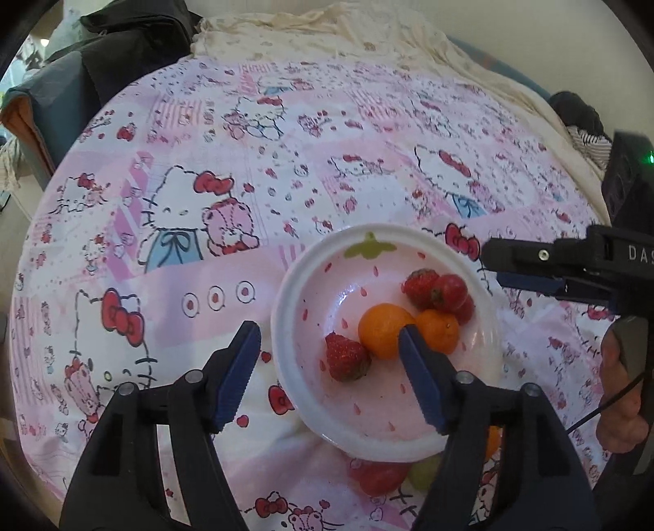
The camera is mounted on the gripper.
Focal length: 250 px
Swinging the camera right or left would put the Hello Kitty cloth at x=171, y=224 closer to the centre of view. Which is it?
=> Left.
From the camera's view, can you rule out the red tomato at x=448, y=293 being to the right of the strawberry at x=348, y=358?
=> No.
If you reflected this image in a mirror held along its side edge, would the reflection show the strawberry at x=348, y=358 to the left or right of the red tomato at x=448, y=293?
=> Right.
